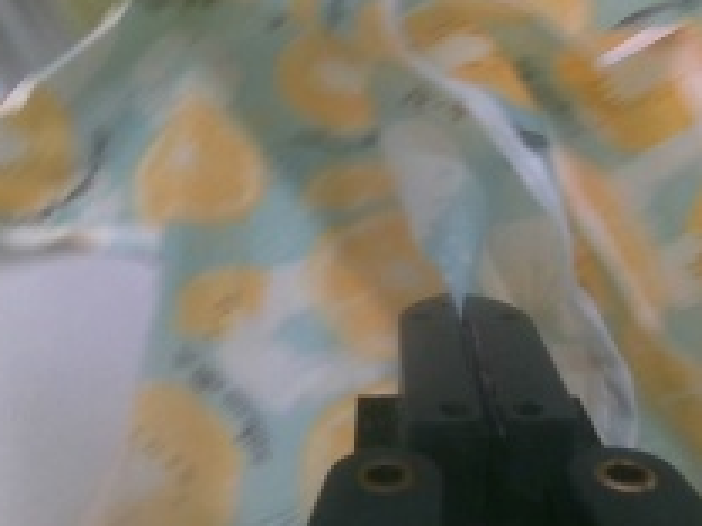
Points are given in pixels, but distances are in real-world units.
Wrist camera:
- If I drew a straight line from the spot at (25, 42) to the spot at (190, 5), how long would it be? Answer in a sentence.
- I get 10.3 cm.
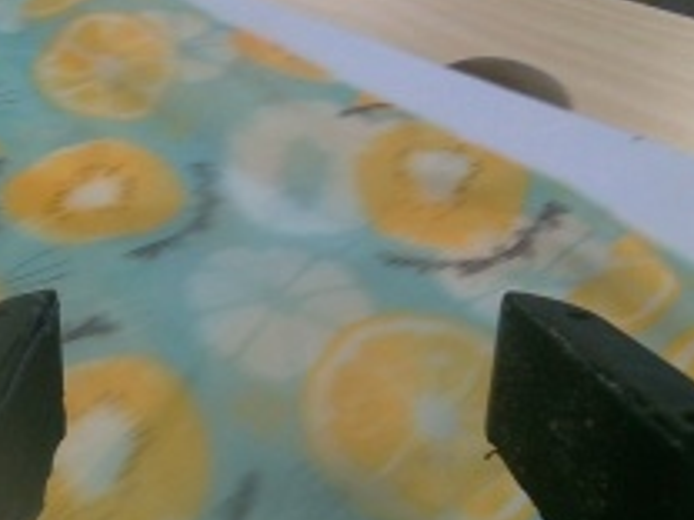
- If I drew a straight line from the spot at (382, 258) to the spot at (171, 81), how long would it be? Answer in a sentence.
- I get 9.0 cm.
